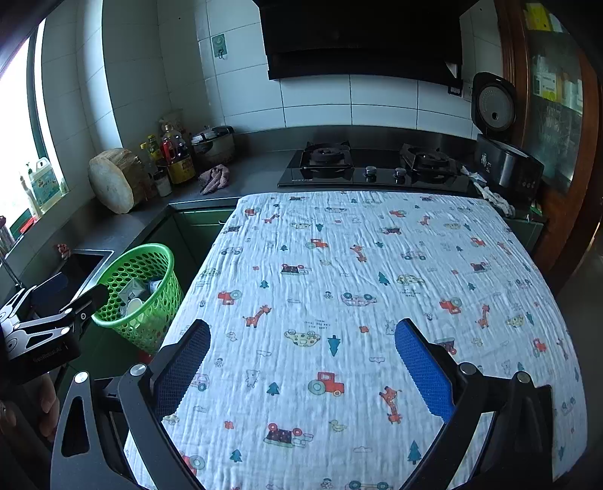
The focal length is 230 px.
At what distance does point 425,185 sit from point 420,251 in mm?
391

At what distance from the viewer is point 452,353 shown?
0.26m

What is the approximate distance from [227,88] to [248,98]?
0.13 meters

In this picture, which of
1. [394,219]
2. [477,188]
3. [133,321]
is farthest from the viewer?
[477,188]

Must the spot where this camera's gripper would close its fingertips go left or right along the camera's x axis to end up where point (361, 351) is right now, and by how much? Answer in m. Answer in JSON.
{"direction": "right", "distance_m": 0.082}

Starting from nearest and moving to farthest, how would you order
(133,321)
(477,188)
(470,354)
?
(470,354) < (133,321) < (477,188)

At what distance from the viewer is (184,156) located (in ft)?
2.78

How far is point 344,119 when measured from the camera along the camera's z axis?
0.95 m

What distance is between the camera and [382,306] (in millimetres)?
342

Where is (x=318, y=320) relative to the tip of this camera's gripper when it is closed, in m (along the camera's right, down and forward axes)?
(0.026, 0.060, 0.209)

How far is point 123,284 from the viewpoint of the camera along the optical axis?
519mm

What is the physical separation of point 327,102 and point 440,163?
58.0 centimetres

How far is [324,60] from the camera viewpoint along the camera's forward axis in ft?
2.37

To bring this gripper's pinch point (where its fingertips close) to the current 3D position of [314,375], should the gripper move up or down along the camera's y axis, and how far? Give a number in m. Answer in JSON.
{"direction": "down", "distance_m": 0.118}

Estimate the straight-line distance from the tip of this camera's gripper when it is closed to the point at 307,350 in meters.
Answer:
0.20

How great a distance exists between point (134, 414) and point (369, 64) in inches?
44.94

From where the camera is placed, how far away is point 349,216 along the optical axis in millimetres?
540

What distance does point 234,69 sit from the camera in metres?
0.82

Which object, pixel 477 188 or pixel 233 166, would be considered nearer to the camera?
pixel 477 188

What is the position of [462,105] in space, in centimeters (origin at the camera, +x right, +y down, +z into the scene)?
(79.4, -74.3, 74.6)

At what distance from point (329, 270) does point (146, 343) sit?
0.46 meters

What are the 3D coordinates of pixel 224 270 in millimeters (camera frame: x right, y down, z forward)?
(-150, 28, 443)

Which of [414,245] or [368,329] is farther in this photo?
[414,245]

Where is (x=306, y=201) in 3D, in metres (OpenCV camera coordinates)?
(0.016, -0.151, 0.620)

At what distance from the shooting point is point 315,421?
0.745ft

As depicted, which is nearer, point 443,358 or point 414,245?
point 443,358

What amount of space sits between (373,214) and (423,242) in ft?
0.48
